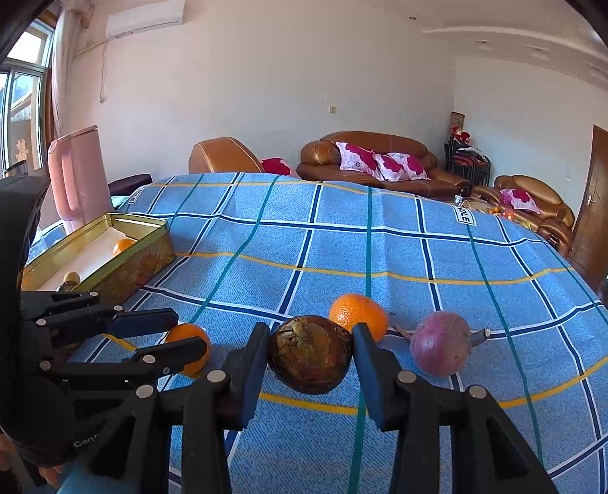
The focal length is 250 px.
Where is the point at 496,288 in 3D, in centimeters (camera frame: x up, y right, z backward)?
(-4.5, 23.0, -22.6)

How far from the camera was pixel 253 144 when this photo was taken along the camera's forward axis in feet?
7.881

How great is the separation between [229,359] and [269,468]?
83 millimetres

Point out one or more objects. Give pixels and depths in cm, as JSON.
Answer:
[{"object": "purple fruit", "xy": [441, 344], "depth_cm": 13.9}]

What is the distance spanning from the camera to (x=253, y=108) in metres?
2.218

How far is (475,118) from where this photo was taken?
2.934 meters

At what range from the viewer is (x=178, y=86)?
1.768 metres

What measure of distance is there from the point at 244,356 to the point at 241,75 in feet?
8.767

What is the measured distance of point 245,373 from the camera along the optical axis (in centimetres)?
7.7

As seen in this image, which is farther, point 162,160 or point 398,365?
point 162,160

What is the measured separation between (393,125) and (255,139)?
190.8 cm

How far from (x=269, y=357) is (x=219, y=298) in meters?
0.144

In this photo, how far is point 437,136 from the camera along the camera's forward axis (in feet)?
11.046

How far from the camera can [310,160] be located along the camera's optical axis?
2480mm

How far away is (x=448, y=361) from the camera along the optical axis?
13.3 cm

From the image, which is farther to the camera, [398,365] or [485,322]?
[485,322]

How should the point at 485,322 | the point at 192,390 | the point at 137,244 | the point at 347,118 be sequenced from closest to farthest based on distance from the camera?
the point at 192,390, the point at 485,322, the point at 137,244, the point at 347,118

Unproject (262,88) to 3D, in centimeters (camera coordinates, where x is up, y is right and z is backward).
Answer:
(165.0, -43.4, -214.1)
